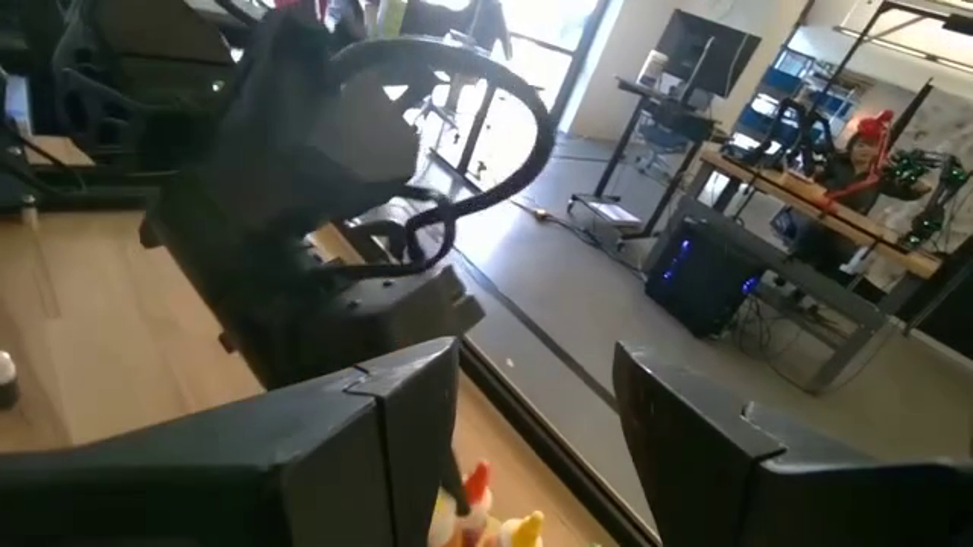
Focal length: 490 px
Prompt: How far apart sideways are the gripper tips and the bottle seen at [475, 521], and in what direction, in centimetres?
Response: 2 cm to the left

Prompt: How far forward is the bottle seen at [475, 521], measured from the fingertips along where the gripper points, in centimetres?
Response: 12 cm

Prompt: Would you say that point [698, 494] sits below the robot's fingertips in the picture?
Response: yes

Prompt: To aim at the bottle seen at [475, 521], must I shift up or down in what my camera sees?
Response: down

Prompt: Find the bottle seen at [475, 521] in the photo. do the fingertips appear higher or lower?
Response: higher

